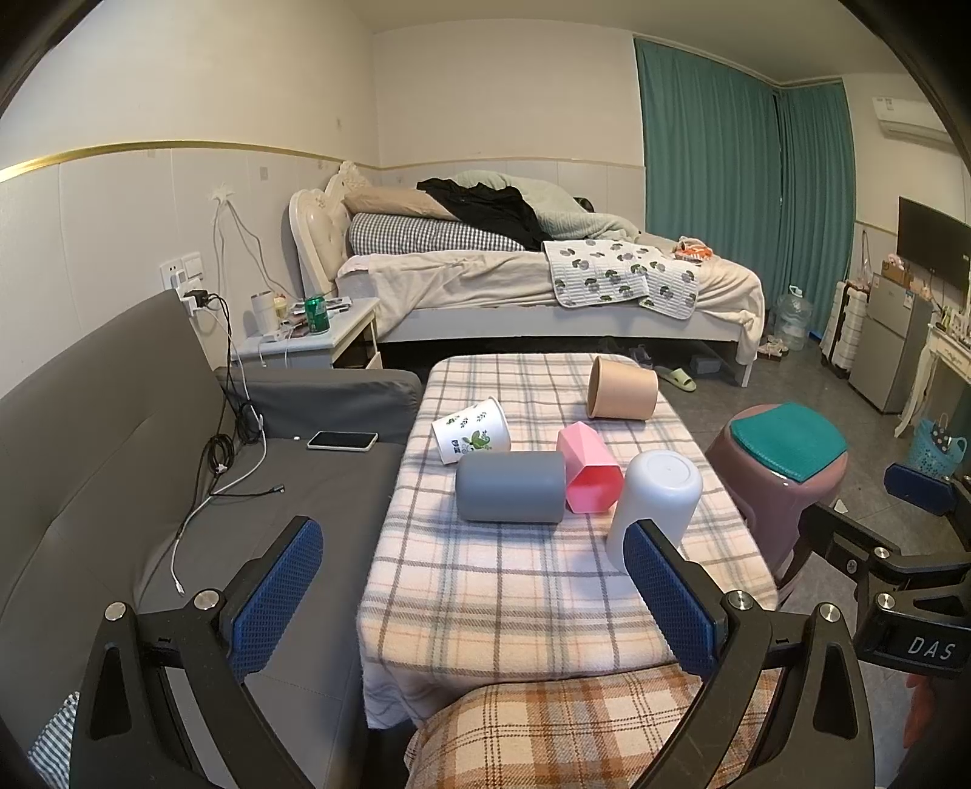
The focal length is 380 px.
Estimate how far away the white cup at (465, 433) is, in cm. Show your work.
Real size ≈ 8.3 cm
Edges: (437, 443), (506, 421)
Apparent size = √((506 - 437)² + (443 - 421)²) = 72 px
Distance = focal length · real size / apparent size = 380 · 8.3 / 72 = 43.8 cm
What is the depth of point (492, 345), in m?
1.597
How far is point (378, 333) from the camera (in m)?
1.509
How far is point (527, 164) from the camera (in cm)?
233.8
